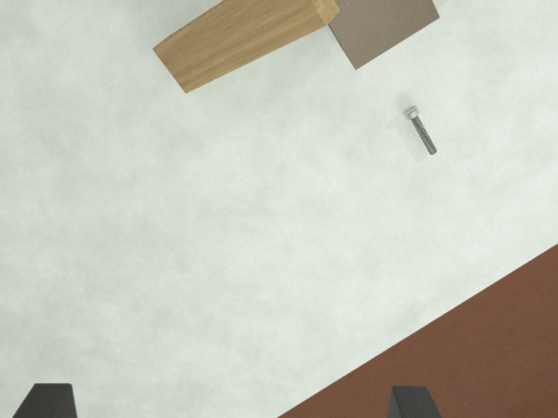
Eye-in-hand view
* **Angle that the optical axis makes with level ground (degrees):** 61 deg
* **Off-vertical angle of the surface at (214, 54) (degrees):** 55 deg
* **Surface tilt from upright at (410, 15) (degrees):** 90 deg
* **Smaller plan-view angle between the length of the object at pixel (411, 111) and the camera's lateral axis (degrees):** 56 deg
